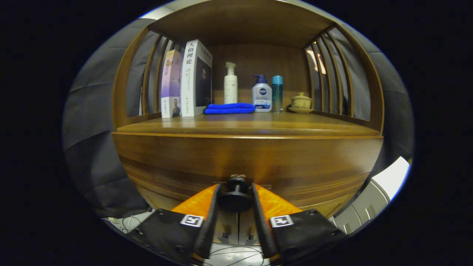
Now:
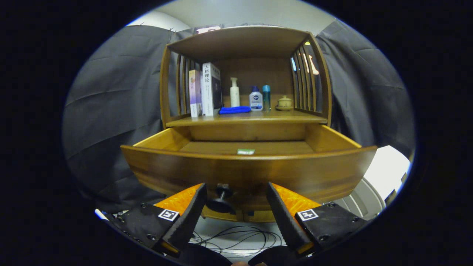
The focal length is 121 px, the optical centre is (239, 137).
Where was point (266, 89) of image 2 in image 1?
[277, 81]
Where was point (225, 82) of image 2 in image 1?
[219, 71]
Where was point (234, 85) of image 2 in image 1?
[231, 73]
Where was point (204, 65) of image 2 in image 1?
[188, 43]
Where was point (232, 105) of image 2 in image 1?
[227, 101]
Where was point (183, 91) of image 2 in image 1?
[155, 80]
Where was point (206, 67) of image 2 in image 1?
[191, 45]
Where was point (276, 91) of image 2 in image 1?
[287, 87]
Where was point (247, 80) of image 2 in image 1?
[247, 72]
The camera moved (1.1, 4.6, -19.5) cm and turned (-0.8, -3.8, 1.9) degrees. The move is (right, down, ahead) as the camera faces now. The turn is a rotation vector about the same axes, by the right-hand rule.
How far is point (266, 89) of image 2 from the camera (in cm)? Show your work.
Same point in image 1: (277, 81)
Lens distortion: too large to triangulate
Estimated depth ~ 51.3 cm
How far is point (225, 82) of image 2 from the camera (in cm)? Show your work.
Same point in image 1: (219, 71)
Lens distortion: too large to triangulate
Estimated depth ~ 61.3 cm
